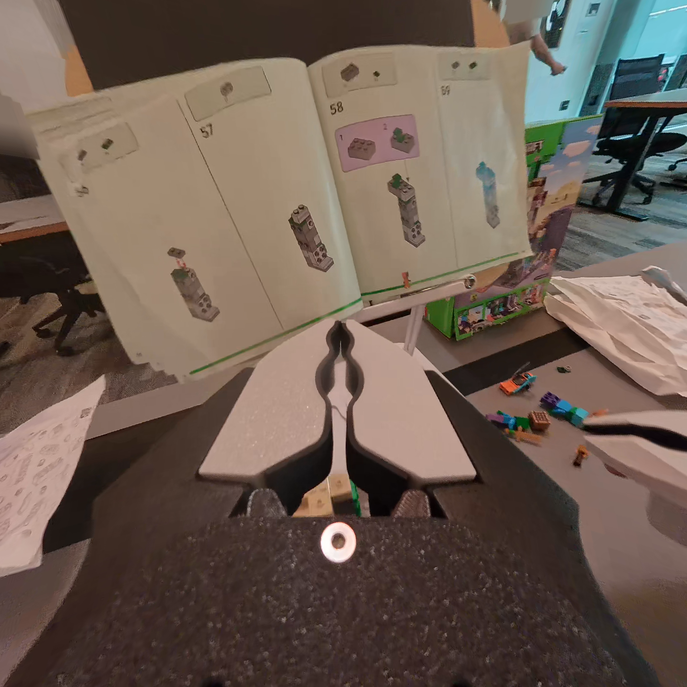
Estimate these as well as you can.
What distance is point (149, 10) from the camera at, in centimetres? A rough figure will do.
18 cm

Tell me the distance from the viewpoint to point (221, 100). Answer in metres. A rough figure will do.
0.19 m

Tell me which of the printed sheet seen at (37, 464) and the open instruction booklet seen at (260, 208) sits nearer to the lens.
the open instruction booklet

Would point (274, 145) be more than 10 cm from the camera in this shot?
yes

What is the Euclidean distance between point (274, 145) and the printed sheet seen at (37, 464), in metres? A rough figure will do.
0.39 m

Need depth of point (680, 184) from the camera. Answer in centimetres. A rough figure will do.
283 cm

